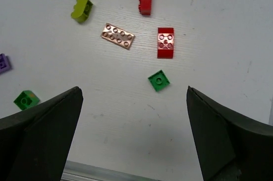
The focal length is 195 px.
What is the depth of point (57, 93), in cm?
40.6
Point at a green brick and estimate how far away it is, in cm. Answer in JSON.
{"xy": [158, 80], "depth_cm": 38.0}
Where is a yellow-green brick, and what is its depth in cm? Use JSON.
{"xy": [81, 9], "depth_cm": 37.7}
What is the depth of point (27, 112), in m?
0.092
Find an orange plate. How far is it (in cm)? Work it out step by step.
Location: (117, 36)
Edge pixels: (103, 29), (131, 42)
Apparent size = sqrt((131 - 103)^2 + (42 - 29)^2) = 31 px
Physical size: about 6.4 cm
Distance = focal length * physical size / apparent size = 195 * 6.4 / 31 = 40.3 cm
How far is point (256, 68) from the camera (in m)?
0.382
